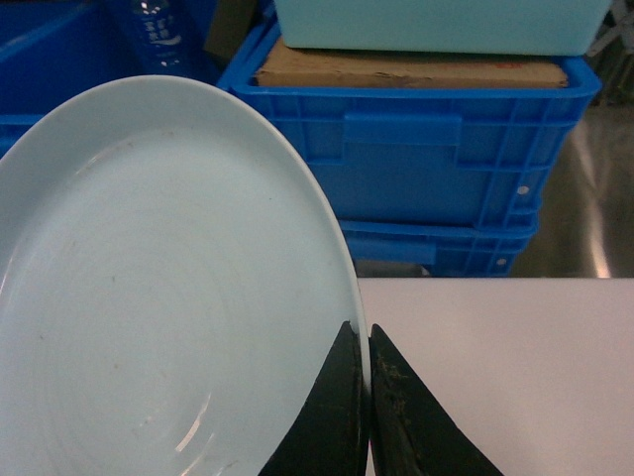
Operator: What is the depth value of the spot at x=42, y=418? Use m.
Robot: 0.135 m
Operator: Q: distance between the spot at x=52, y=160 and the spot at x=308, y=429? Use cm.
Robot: 13.9 cm
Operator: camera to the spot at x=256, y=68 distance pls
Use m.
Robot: 0.392 m
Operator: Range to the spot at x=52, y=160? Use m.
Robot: 0.145 m
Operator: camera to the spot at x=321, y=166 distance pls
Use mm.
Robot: 400 mm
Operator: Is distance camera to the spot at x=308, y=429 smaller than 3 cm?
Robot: no
